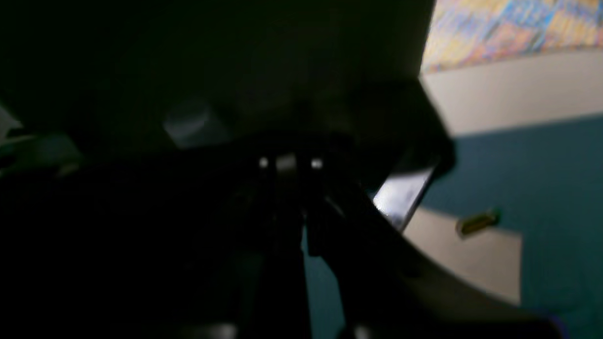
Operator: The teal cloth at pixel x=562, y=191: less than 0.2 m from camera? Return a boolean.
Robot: False
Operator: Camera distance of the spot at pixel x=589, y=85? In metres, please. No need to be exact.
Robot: 0.42 m
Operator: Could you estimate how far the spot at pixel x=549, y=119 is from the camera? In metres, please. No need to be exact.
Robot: 0.39 m
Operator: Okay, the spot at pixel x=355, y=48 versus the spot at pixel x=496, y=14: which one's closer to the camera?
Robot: The spot at pixel x=355, y=48
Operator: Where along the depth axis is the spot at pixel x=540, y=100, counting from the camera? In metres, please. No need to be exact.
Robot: 0.42 m
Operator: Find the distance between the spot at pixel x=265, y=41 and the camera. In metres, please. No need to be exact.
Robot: 0.39 m
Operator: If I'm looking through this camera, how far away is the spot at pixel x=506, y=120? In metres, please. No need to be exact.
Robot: 0.41 m
